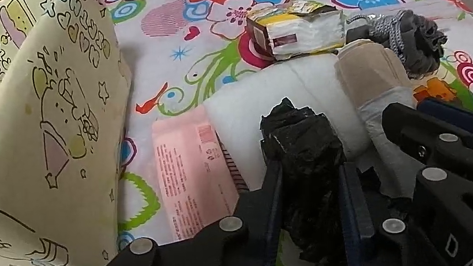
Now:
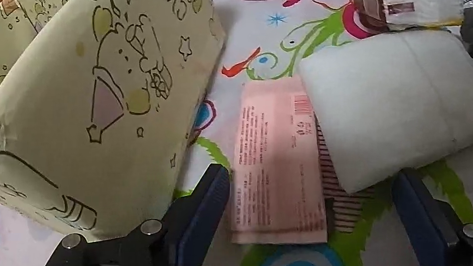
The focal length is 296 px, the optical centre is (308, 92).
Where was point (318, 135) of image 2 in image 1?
[226, 158]
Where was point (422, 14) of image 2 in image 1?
[305, 42]
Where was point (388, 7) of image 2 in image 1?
[273, 41]
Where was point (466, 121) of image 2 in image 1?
[352, 131]
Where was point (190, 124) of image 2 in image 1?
[117, 161]
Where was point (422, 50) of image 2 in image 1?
[308, 75]
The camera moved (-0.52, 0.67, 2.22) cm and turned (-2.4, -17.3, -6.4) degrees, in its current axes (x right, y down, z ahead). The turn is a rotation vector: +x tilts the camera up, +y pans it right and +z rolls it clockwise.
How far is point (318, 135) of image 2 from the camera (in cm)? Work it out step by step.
Match in image 1: (226, 158)
Lens distortion: small
Corrected for the turn = (226, 158) rotated by (2.4, 17.3, 6.4) degrees = (312, 139)
Shift in x = 312 - 318 = -6 px, too small to triangulate
Estimated depth ~ 13.5 cm
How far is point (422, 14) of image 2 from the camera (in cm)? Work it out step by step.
Match in image 1: (305, 42)
Lens distortion: too large to triangulate
Estimated depth ~ 14.1 cm
